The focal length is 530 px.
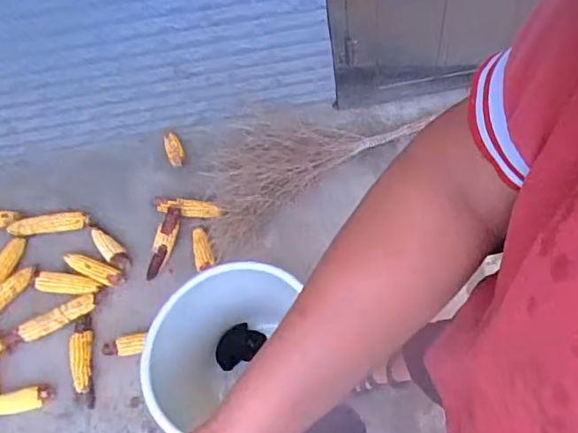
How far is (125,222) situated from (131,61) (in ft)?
1.395

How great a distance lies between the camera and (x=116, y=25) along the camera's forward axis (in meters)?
1.180

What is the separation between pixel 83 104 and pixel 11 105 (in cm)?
14.7

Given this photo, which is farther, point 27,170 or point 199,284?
point 27,170

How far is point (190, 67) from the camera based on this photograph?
132.4cm

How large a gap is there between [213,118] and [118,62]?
0.981 feet

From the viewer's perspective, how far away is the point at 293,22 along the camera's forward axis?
47.79 inches

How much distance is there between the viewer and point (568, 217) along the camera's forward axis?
0.203 meters

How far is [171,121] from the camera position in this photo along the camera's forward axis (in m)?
1.483

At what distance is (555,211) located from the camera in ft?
0.697

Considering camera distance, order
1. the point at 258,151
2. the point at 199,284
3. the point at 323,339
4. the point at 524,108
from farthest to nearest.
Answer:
the point at 258,151
the point at 199,284
the point at 323,339
the point at 524,108

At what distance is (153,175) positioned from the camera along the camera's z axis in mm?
1592

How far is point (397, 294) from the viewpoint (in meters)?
0.329

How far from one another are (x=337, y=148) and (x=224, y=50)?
39.1cm

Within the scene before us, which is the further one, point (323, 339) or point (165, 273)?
point (165, 273)

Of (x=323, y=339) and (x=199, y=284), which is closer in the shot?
(x=323, y=339)

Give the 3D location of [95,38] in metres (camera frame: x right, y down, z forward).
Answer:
(-0.406, -0.384, 1.203)

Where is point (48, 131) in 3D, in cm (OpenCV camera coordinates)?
(-59.4, -21.6, 144.2)

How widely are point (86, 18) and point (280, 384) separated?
41.33 inches

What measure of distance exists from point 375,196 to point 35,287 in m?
1.305

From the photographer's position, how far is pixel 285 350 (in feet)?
1.074

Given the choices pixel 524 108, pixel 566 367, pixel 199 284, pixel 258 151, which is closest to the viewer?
pixel 566 367

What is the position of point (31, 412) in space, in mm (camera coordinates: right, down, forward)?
(-573, 443, 1344)
